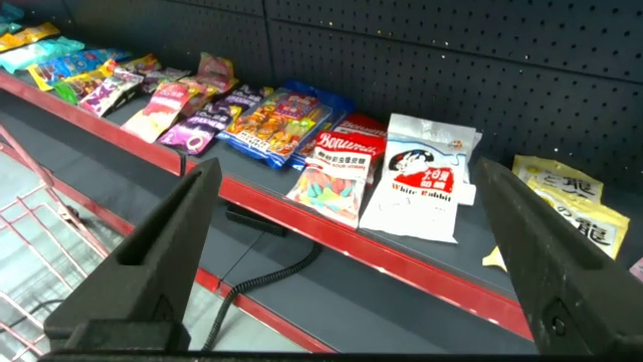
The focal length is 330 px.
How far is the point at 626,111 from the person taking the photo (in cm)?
49.8

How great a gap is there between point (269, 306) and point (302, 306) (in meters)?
0.085

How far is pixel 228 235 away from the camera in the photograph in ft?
3.274

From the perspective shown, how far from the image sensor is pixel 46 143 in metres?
1.341

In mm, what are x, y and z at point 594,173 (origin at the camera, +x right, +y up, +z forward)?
(466, 18, 574)

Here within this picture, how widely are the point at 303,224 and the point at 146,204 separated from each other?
786 millimetres

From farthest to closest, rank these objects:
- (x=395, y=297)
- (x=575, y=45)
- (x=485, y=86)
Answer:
(x=395, y=297) > (x=485, y=86) > (x=575, y=45)

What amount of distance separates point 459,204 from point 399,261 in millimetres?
145

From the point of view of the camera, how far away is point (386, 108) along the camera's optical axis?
27.30 inches

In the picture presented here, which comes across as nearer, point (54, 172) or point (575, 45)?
point (575, 45)

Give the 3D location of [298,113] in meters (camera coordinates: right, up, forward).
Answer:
(-0.049, 0.141, 0.668)

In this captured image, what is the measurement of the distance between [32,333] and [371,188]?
3.506 ft

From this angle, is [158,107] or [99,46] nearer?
[158,107]

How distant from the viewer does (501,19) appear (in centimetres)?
49.5

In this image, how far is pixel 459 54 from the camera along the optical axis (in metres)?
0.556

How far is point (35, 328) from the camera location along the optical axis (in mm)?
948

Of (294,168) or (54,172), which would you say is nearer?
(294,168)

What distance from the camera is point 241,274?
35.94 inches

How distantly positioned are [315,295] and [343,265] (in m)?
0.108

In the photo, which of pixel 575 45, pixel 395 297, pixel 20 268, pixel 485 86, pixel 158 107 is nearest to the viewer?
pixel 575 45

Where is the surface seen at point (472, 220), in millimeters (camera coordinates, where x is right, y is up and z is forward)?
(229, -57, 511)

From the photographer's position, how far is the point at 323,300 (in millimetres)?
853

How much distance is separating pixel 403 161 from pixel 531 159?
0.245 metres
